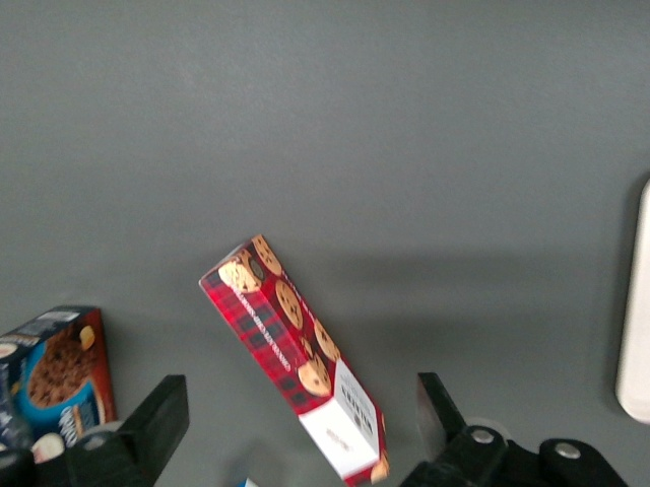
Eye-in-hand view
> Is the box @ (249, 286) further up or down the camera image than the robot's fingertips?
Up.
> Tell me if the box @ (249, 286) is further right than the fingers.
No.
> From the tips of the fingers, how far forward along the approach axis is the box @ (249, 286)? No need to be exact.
150 mm.
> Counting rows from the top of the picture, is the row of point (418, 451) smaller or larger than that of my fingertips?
Larger.
